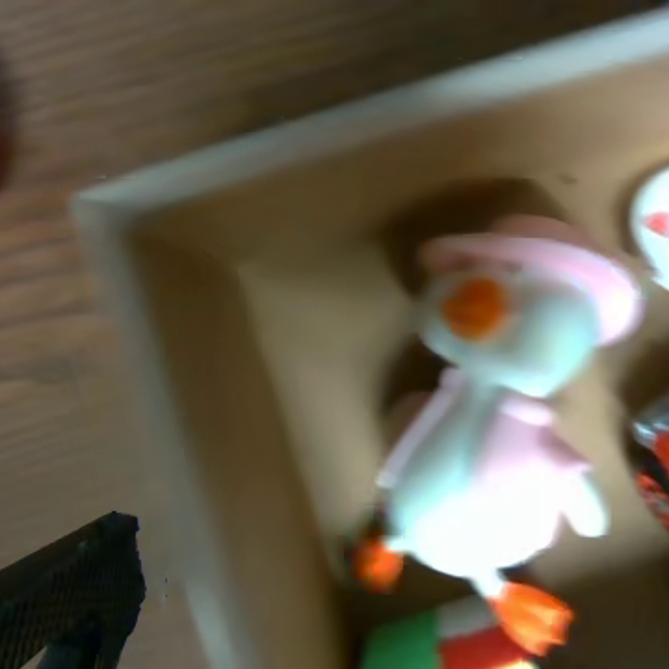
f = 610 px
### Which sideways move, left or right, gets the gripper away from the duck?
left

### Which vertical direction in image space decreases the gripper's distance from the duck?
up

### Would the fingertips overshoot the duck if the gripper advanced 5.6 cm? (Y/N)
N

